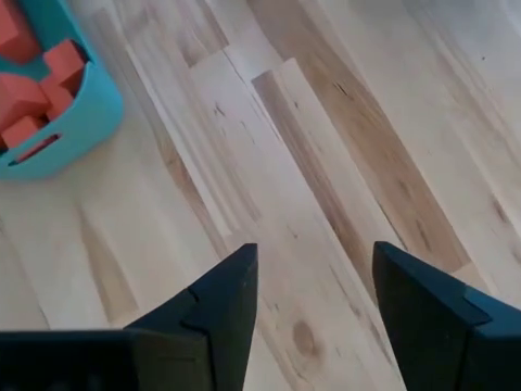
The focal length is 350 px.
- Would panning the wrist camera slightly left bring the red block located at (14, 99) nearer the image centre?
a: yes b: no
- a
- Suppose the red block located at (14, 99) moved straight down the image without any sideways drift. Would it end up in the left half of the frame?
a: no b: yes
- b
